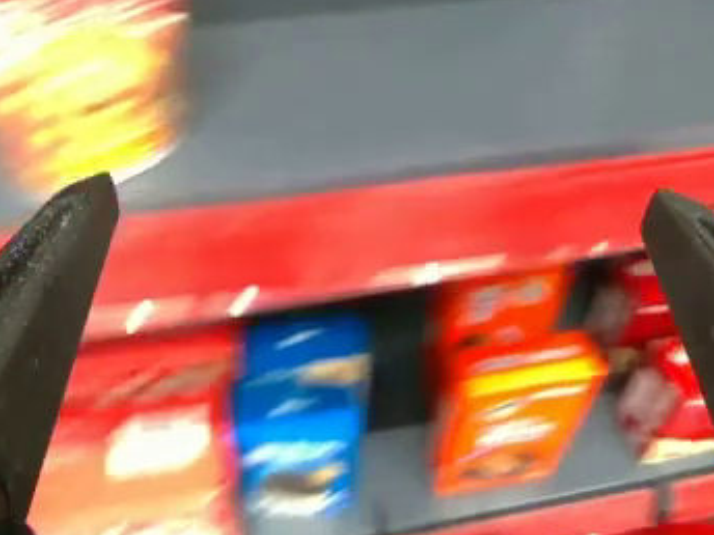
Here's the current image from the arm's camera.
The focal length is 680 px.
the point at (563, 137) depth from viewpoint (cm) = 29.1
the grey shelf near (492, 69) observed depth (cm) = 32.2
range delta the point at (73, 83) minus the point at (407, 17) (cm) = -12.0
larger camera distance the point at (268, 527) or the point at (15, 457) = point at (268, 527)
